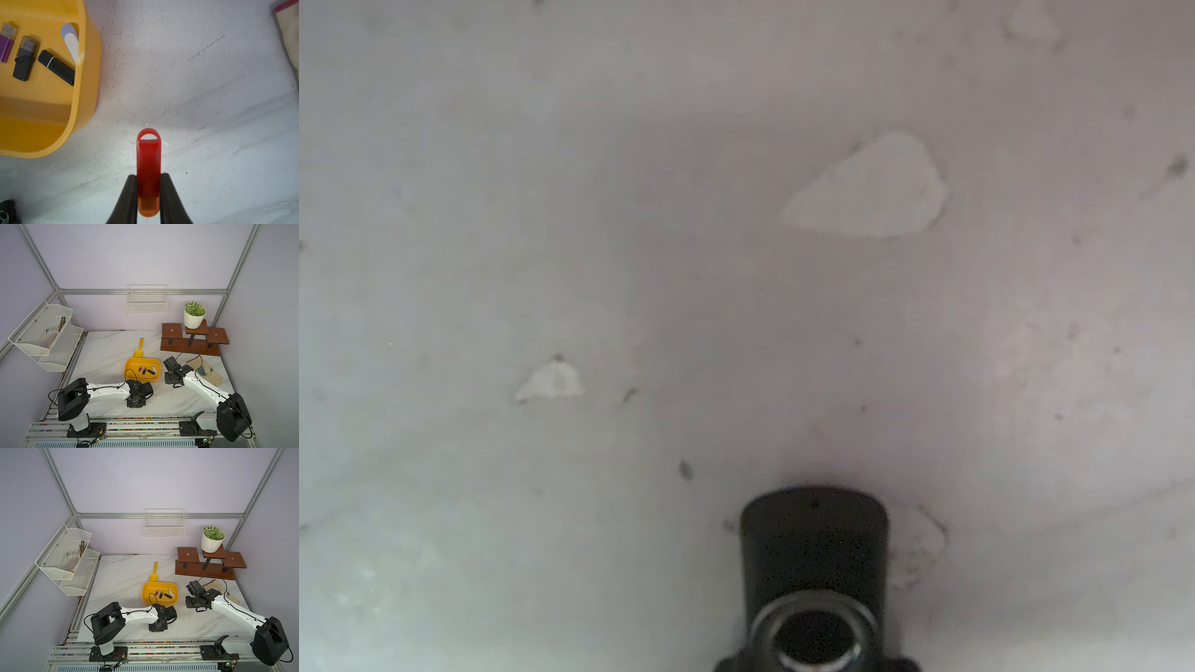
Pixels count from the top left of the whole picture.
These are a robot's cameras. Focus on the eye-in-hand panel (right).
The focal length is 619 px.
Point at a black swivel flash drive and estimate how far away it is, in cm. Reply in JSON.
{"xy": [814, 556], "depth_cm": 8.2}
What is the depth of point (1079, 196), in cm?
6.9
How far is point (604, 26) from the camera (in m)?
0.062
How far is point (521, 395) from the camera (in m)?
0.078
